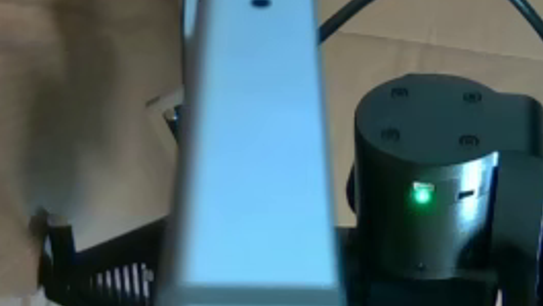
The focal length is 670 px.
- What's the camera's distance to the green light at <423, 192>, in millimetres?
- 231 millimetres
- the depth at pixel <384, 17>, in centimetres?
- 98 centimetres
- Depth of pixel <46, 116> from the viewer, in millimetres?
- 309 millimetres
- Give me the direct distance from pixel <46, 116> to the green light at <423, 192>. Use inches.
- 7 inches
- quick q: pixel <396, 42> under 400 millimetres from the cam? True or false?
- false
